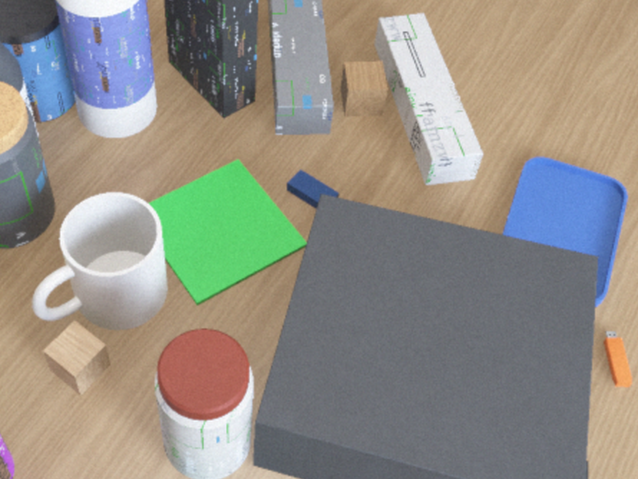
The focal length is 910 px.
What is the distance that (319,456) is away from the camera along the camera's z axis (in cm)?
62.7

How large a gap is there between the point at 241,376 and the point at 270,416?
0.148 ft

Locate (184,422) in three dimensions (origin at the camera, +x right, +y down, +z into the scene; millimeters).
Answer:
(-86, 116, 578)

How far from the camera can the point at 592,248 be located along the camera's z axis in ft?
2.635

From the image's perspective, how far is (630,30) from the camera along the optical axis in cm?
96.7

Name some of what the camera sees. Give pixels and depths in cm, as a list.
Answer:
- jar (205,403): 56.7 cm
- block (78,357): 67.1 cm

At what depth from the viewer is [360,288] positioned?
670 millimetres

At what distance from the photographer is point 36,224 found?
747mm

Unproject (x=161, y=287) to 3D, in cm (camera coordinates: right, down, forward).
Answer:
(-12.6, 3.9, 71.9)

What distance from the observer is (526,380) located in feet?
2.100

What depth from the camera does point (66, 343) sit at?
0.677m

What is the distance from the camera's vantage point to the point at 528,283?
26.96 inches
